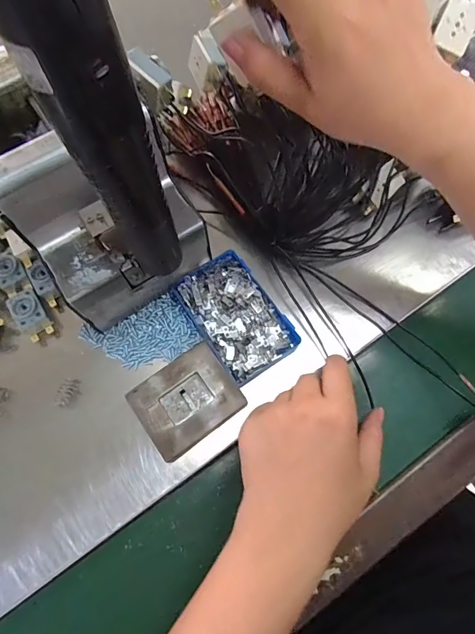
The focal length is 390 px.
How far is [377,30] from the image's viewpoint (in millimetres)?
194

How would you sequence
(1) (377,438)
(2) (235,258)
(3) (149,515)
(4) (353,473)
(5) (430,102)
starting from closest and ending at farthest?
(5) (430,102), (4) (353,473), (1) (377,438), (3) (149,515), (2) (235,258)

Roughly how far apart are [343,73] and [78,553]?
0.375 metres

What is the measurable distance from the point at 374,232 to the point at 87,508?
0.352 meters

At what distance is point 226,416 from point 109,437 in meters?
0.104

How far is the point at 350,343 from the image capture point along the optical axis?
436 mm

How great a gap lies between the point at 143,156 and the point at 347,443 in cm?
21.2

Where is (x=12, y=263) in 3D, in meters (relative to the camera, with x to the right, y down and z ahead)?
(-0.214, -0.051, 0.369)

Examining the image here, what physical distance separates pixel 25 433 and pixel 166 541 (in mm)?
150

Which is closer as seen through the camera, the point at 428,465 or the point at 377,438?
the point at 377,438

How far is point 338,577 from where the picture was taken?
311mm

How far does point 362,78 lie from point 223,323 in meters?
0.213

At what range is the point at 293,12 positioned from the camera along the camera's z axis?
0.193m

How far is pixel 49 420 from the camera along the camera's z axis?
337 mm

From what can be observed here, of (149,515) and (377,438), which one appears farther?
(149,515)

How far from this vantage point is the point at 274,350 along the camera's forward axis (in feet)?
1.129

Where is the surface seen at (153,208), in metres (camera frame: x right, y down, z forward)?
(-0.050, -0.064, 0.228)

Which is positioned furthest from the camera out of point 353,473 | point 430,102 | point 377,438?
point 377,438

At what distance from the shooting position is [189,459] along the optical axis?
1.070 ft

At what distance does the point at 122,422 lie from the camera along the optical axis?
0.333 m

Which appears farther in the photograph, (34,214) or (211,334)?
(211,334)

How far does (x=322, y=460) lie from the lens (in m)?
0.247

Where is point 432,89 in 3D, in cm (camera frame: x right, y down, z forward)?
(10.9, -12.7, 21.8)
